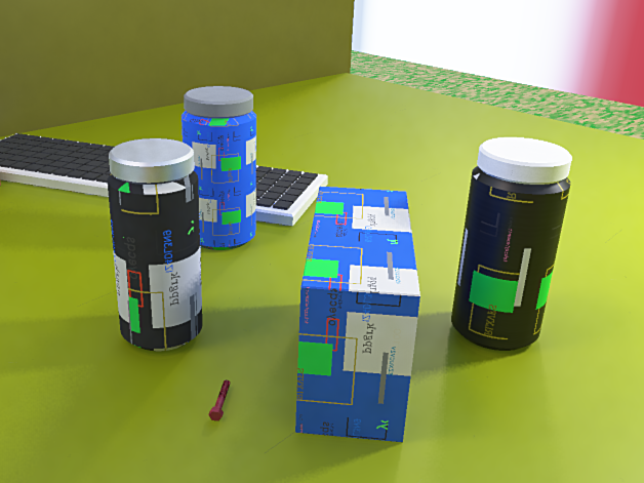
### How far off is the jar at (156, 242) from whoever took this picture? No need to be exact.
0.46 meters

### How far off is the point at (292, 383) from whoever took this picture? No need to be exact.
0.48 meters

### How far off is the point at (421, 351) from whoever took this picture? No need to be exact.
0.52 meters

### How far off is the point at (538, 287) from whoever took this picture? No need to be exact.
0.51 meters

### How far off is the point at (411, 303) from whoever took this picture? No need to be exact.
0.39 meters

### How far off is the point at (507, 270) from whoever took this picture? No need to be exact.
0.50 meters

